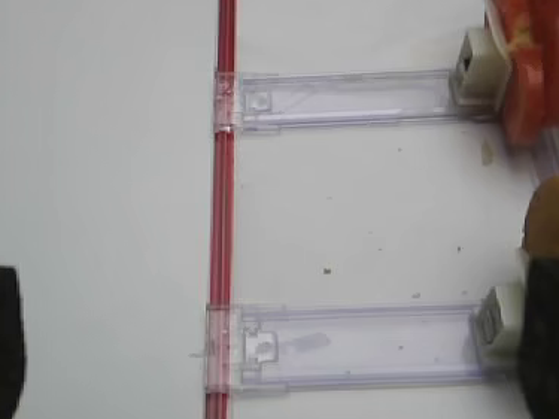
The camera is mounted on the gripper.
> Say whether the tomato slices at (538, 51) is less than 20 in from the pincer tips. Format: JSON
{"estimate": true}
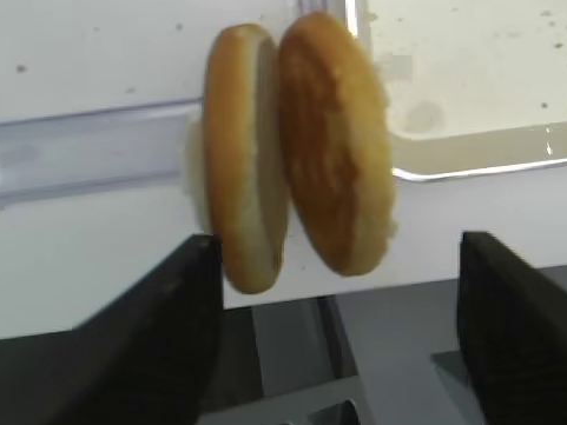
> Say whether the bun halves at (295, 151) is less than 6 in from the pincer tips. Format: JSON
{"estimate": true}
